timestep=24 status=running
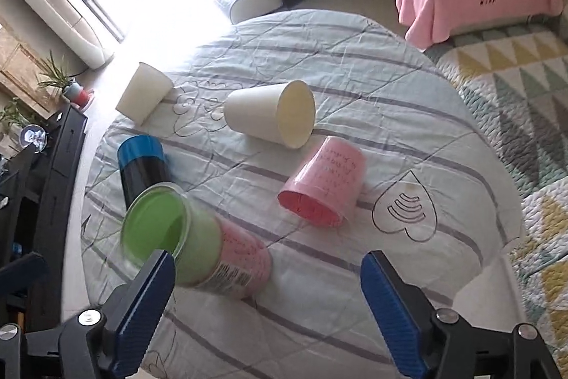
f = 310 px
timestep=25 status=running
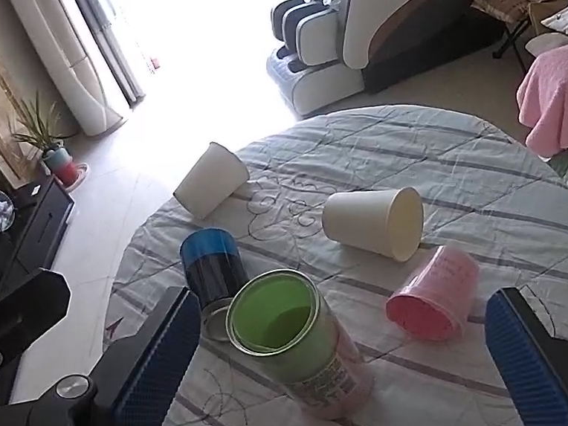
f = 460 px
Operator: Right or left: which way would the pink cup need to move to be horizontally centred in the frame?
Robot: left
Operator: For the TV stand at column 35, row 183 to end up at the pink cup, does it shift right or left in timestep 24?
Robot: right
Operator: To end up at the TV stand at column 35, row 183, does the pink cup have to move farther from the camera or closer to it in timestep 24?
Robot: farther
